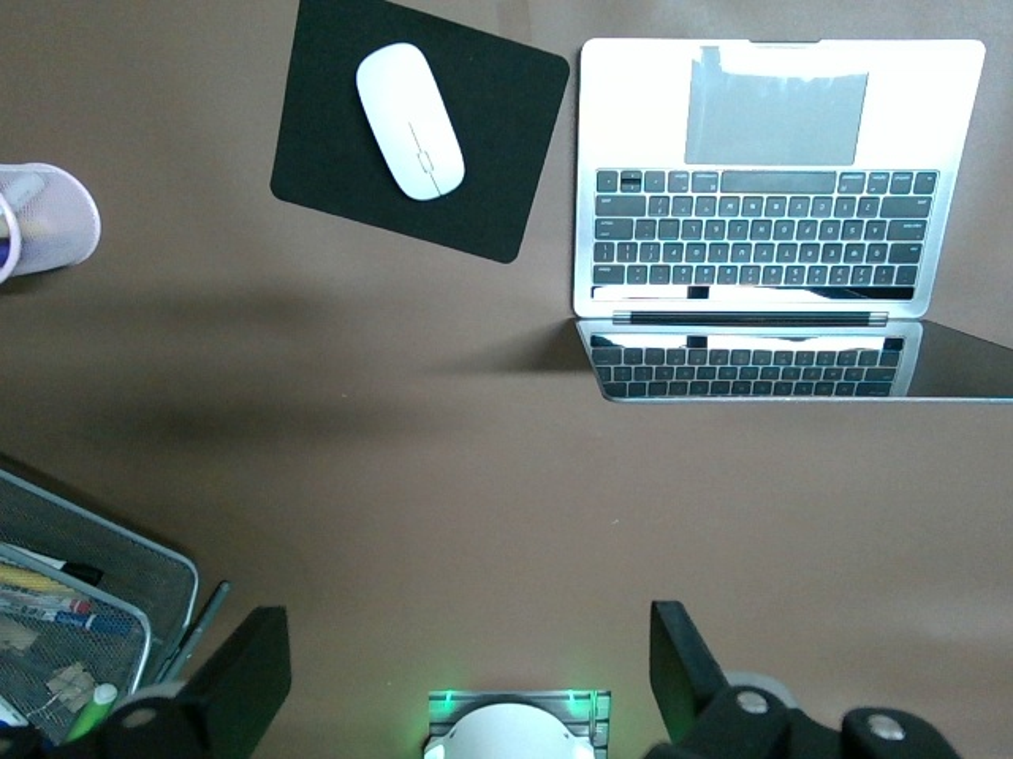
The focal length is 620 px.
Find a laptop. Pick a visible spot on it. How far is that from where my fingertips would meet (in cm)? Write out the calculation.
Where the fingertips would meet: pixel (473, 618), depth ≈ 16.4 cm
Laptop: pixel (765, 182), depth ≈ 48.4 cm
Forward = object depth − fingertip depth = 48.4 − 16.4 = 32.0 cm
Right of the fingertips ≈ 21.2 cm
Down from the fingertips ≈ -22.4 cm
Total distance = √(forward² + right² + down²) = √(32.0² + 21.2² + (-22.4)²) = 44.4 cm
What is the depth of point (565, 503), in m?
0.583
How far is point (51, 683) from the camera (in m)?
0.578
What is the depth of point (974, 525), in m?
0.591
